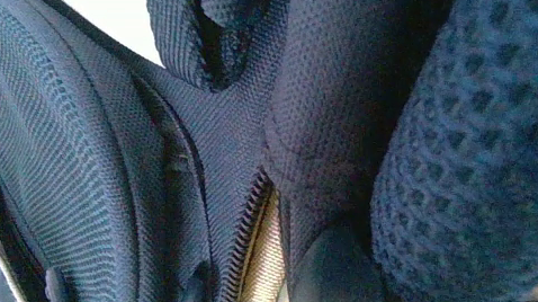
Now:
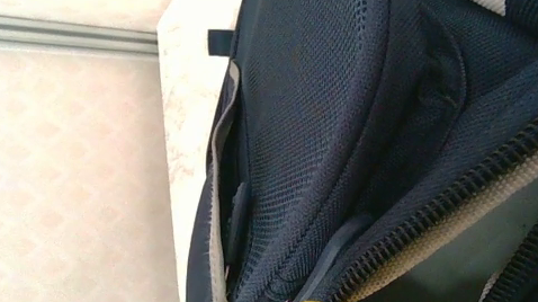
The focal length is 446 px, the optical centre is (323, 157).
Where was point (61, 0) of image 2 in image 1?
out of view
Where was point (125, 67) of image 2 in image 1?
out of view
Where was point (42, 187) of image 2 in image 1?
out of view
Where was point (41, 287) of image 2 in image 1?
out of view
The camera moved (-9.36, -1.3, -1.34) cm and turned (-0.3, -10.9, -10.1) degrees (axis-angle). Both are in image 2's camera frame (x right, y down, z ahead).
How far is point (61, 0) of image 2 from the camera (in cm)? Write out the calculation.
Match in image 1: out of view, so can't triangulate
Estimated depth ≈ 59.7 cm
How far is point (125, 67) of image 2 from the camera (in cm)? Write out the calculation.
Match in image 1: out of view, so can't triangulate
Estimated depth ≈ 72.8 cm
